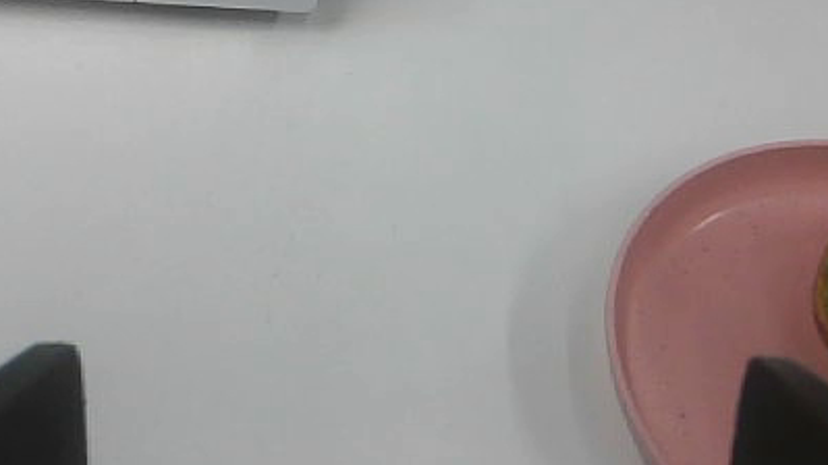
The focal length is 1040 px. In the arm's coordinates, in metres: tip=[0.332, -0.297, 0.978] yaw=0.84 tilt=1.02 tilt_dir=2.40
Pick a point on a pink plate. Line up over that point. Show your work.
Pink plate: at (731, 297)
Spot straight below the gripper: below the image
Offset right in the image ≈ 0.138 m
Offset up in the image ≈ 0.160 m
Image right, in the arm's axes = (cos(yaw), sin(yaw)) = (cos(0.84), sin(0.84)) = (0.667, 0.745)
Image up, in the arm's axes = (-sin(yaw), cos(yaw)) = (-0.745, 0.667)
Move = offset right × image right + offset up × image up = 0.138 × (0.667, 0.745) + 0.160 × (-0.745, 0.667) = (-0.027, 0.210) m
Goal = tip + move = (0.332, -0.297) + (-0.027, 0.210) = (0.305, -0.087) m
Distance to move = √((-0.027)² + 0.210²) = 0.212 m
Lined up before the move (within 0.02 m)? 0.212 ≥ 0.02, so no
